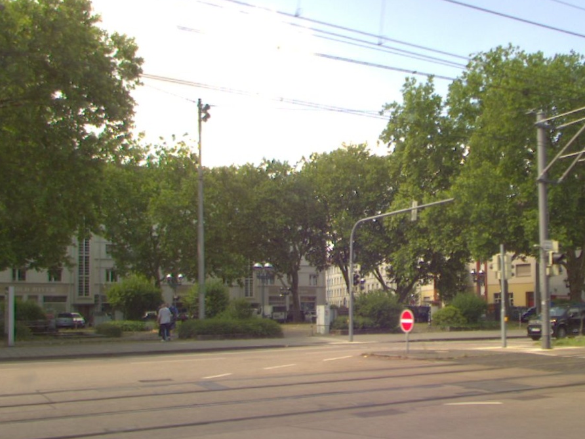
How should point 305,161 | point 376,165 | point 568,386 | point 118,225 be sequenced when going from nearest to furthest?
point 568,386, point 118,225, point 376,165, point 305,161

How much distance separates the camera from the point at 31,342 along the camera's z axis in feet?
91.9

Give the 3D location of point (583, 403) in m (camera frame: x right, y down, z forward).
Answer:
(4.20, 2.55, 8.79)

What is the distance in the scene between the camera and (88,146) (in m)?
28.2

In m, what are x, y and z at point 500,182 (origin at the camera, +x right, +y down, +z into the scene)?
(14.42, -2.49, 43.86)

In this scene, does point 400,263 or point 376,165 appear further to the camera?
point 376,165

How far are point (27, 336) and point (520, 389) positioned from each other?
90.1 ft

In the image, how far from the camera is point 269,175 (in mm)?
71005

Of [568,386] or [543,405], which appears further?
[568,386]

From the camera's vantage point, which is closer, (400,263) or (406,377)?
(406,377)

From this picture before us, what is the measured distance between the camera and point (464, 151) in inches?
2172

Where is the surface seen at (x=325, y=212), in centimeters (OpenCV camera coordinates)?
(406, -70, 7667)

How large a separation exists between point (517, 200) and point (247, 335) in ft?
72.0

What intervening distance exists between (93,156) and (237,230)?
48.4 meters

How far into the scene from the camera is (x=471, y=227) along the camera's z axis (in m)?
44.7

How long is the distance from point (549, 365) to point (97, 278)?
239 ft

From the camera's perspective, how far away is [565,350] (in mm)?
19219

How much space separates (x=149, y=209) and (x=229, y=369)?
46907mm

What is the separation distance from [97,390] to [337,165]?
5587cm

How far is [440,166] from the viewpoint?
185 ft

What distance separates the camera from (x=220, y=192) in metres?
59.7

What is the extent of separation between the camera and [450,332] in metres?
37.5

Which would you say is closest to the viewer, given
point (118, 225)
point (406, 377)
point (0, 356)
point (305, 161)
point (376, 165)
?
point (406, 377)
